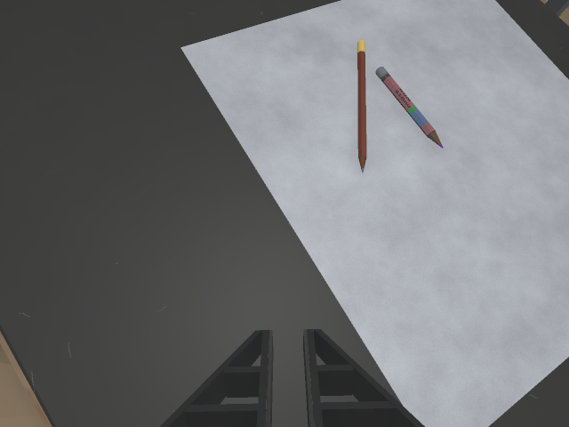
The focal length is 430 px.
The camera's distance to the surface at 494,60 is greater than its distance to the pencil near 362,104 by 0.06 m.
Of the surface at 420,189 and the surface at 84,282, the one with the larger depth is the surface at 420,189.
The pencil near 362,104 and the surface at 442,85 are 0.09 m apart.
